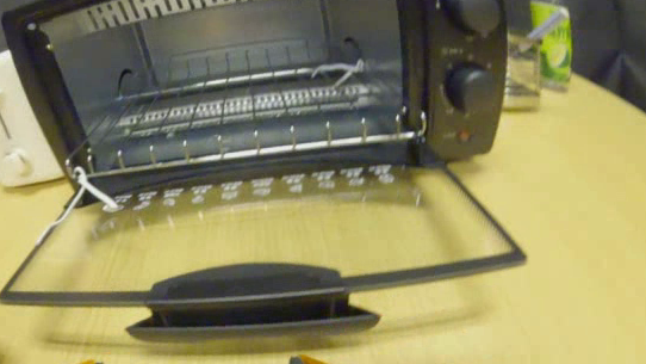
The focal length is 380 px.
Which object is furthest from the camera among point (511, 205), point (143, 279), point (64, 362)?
point (511, 205)

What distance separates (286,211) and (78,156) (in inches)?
6.69

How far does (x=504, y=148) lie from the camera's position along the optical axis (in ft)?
1.085

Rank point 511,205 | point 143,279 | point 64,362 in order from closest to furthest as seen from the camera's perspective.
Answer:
1. point 64,362
2. point 143,279
3. point 511,205

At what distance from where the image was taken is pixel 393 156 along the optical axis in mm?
291

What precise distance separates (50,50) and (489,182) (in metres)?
0.342

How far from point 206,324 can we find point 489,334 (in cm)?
14.4

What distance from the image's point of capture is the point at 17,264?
8.48 inches

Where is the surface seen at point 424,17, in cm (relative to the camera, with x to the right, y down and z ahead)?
(7.6, -12.1, 22.4)

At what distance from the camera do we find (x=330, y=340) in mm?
174

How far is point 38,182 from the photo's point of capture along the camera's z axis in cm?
31.9

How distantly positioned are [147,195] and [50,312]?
13.4 centimetres

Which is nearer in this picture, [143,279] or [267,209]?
[143,279]

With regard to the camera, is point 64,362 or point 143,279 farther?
point 143,279

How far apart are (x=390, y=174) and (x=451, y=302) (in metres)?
0.127

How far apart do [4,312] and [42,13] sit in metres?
0.234

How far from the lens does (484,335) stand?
17.0 centimetres

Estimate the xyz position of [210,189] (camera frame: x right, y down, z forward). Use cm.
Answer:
(-8.7, 0.6, 28.8)

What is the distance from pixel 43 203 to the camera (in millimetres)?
294

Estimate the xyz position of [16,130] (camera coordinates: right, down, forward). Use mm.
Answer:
(-283, -66, 277)

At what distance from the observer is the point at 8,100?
0.259m

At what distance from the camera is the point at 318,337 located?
17.6 centimetres
